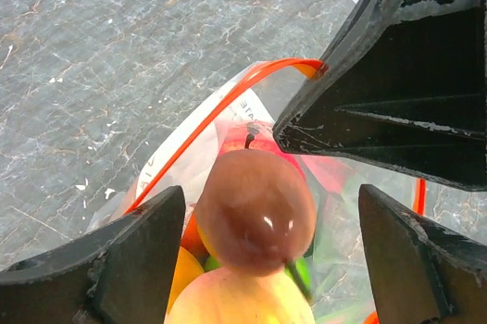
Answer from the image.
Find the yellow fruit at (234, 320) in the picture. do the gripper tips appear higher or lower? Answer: higher
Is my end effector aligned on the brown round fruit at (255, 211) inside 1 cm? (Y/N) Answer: N
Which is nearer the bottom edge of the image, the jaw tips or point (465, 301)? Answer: point (465, 301)
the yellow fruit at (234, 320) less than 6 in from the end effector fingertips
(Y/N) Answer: Y
